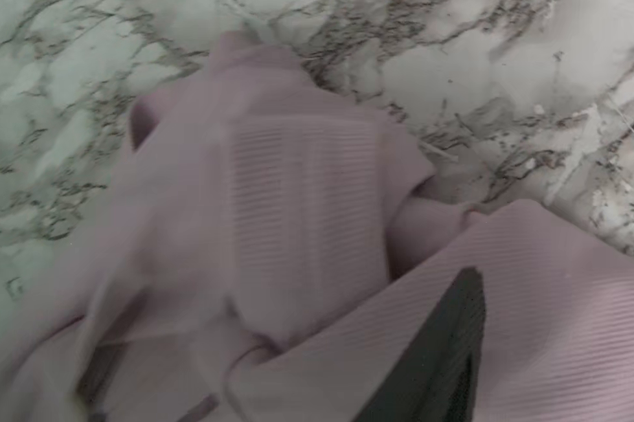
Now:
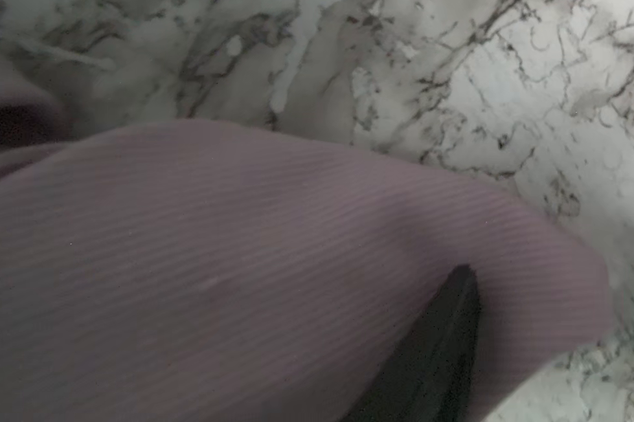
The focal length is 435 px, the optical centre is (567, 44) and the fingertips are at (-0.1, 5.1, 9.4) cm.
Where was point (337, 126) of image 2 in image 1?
[580, 220]
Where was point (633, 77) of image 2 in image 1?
out of view
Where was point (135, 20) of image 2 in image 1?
[478, 138]
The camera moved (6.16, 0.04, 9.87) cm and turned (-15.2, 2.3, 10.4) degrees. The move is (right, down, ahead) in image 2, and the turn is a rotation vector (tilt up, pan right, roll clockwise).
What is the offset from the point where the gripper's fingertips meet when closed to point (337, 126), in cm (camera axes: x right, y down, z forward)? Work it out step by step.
Same point in image 1: (580, 220)
Lens distortion: small
Corrected for the turn = (580, 220) rotated by (15.2, -2.3, -10.4) degrees = (582, 93)
Disparity in x = 582 − 337 = 245 px
Pixels from centre = 582 − 567 = 15 px
Depth = (focal length × move right − pixels from centre × move ahead) / disparity = (435 × 6.16 − 15 × 9.87) / 245 = (2679.6 − 148.05) / 245 = 2531.55 / 245 = 10.3 cm
Right of the camera ≈ -5.5 cm
Down from the camera ≈ 1.8 cm
Offset = (right, down, depth) − fingertips = (-5.5, 1.8, 10.3) − (-0.1, 5.1, 9.4) = (-5.4, -3.3, 0.9) cm
Between the fingers? no
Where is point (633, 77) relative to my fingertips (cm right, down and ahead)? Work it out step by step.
Same point in image 1: out of view, so can't triangulate
Estimated depth ≈ 9.8 cm
Right of the camera = (x − centre x) × depth / focal length = (633 − 567) × 9.8 / 435 = 1.5 cm
Down from the camera = (y − centre y) × depth / focal length = (77 − 44) × 9.8 / 435 = 0.7 cm
Offset = (right, down, depth) − fingertips = (1.5, 0.7, 9.8) − (-0.1, 5.1, 9.4) = (1.6, -4.4, 0.4) cm
Between the fingers? no
